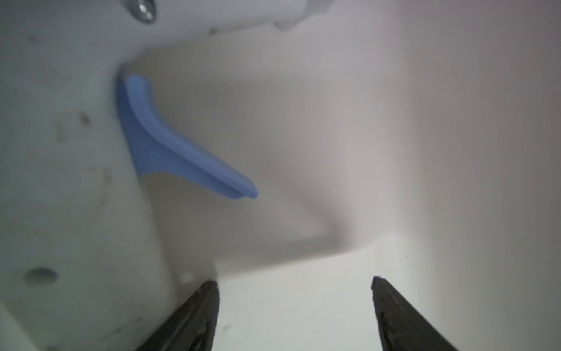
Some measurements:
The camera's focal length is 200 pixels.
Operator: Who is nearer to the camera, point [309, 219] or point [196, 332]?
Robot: Point [196, 332].
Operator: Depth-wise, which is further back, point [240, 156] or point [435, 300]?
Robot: Point [435, 300].
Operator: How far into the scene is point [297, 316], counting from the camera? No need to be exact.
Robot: About 4 in.
